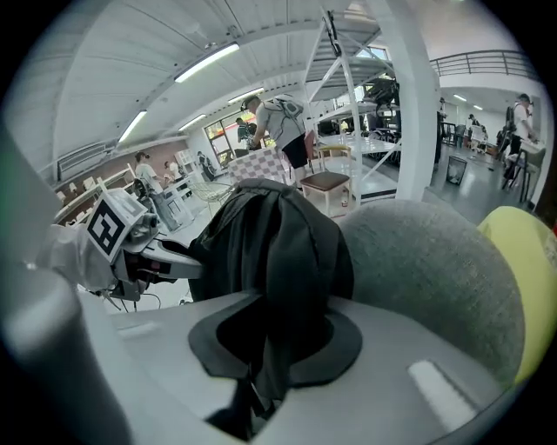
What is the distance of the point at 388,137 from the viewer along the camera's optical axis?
125.6cm

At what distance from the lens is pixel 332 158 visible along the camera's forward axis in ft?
8.539

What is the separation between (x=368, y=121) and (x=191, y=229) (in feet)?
13.540

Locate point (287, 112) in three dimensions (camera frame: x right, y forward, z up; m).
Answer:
(0.101, 1.243, 1.258)

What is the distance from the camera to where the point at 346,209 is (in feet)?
4.449

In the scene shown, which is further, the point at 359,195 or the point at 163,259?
the point at 359,195

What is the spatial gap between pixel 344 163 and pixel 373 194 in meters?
1.213

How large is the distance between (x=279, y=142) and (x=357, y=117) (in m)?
0.909

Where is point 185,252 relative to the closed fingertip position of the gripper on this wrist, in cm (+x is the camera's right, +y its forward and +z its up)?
(-17.0, 11.0, -0.5)

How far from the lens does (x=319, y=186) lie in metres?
1.058

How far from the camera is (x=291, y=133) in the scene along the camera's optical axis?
53.44 inches

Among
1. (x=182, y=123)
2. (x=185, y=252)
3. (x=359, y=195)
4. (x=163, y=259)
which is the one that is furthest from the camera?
(x=182, y=123)

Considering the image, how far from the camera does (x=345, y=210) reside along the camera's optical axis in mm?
1339

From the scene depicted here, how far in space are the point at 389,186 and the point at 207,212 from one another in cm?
292.6

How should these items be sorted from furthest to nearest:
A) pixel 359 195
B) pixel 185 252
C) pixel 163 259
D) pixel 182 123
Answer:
pixel 182 123
pixel 359 195
pixel 185 252
pixel 163 259

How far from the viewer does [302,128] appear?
138.4cm

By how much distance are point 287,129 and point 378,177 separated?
128.2cm

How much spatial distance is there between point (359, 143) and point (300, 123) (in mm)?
802

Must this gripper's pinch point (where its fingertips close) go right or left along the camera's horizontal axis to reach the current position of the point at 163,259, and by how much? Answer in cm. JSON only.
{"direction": "left", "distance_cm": 16.2}

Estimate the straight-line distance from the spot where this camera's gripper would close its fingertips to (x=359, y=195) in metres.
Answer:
1.397

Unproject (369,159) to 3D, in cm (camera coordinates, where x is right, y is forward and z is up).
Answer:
(141.3, 169.6, 98.1)

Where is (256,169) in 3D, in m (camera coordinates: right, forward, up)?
(-0.272, 1.511, 0.633)

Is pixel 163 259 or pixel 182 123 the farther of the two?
pixel 182 123

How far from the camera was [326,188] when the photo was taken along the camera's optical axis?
3.290 feet

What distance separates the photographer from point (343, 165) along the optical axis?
2.099 metres
